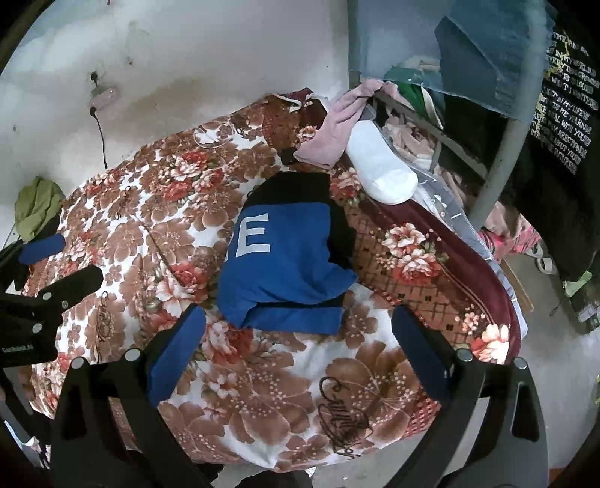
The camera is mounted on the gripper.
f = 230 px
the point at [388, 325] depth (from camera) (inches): 15.3
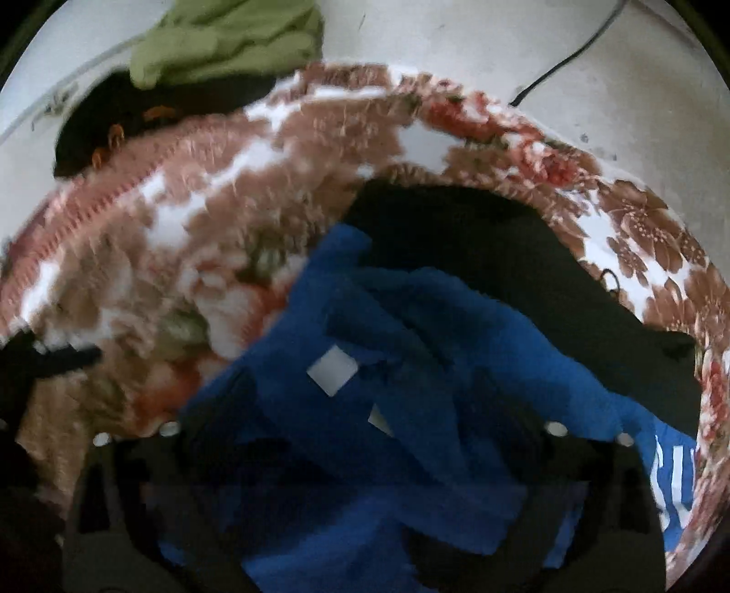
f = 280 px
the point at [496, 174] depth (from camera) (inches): 11.9
